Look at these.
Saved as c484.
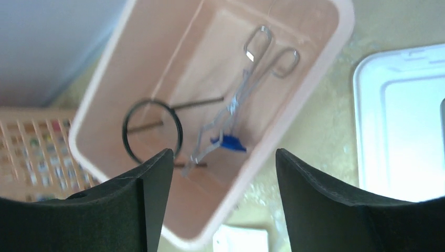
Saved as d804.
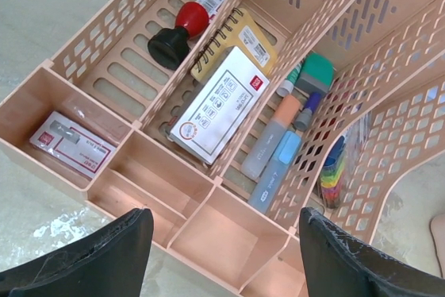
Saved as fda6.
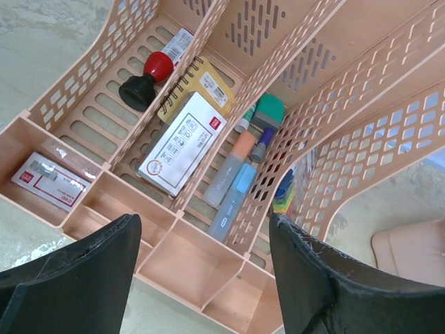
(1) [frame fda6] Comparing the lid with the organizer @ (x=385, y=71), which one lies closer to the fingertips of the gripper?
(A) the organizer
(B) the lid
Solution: (A)
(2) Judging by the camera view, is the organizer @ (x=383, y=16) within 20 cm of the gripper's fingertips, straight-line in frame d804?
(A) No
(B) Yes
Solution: (A)
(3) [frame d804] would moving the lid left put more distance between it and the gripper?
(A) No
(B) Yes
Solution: (A)
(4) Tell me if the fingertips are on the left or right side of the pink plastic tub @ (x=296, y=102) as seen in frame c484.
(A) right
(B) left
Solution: (B)
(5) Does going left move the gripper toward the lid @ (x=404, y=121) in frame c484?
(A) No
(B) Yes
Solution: (A)
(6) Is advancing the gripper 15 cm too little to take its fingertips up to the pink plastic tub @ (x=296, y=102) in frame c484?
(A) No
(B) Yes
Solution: (A)
